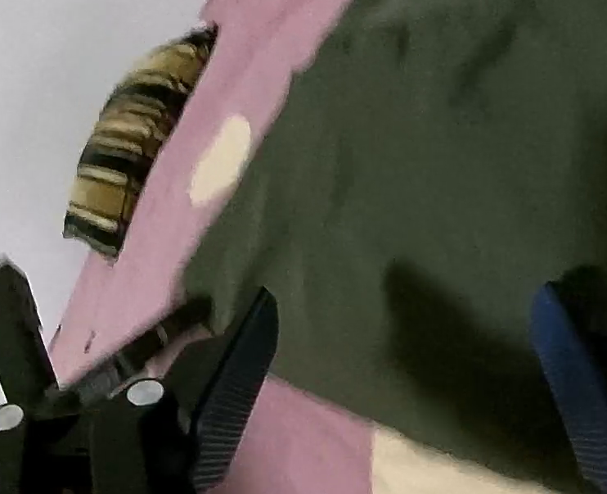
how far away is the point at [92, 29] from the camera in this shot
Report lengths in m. It's 1.028 m away.
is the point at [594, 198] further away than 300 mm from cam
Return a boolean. false
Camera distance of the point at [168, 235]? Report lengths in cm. Maybe 52.5 cm.
